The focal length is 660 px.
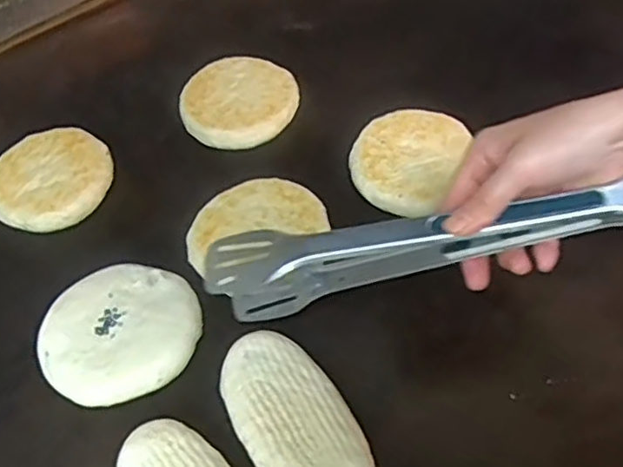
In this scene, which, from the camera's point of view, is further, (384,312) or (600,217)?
(384,312)

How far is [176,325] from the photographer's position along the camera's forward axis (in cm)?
48.1

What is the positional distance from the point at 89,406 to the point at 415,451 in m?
0.23

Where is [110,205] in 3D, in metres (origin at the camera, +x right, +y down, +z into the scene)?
(-0.180, -0.025, 0.589)

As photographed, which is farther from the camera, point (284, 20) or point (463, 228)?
point (284, 20)

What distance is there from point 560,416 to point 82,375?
0.33 meters

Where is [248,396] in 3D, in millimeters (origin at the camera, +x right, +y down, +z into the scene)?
(-42, 109, 445)

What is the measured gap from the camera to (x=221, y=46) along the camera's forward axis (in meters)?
0.72

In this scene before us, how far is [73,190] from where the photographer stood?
0.56 metres

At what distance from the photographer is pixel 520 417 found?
1.481ft

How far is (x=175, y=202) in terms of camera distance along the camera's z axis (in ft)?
1.92

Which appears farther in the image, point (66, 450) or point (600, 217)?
point (66, 450)

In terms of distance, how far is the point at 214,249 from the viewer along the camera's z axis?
0.47 m

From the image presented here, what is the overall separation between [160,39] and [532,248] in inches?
19.51

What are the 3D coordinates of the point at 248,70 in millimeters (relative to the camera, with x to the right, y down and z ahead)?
(-63, -161, 654)

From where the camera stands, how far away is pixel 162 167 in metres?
0.62

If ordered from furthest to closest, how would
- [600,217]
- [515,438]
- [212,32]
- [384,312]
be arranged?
[212,32]
[384,312]
[515,438]
[600,217]

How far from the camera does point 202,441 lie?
433mm

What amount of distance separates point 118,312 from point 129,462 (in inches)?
4.48

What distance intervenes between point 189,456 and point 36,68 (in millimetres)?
489

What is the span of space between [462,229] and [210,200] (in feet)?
0.77

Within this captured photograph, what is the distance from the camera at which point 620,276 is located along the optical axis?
0.51 meters

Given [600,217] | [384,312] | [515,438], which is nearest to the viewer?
[600,217]
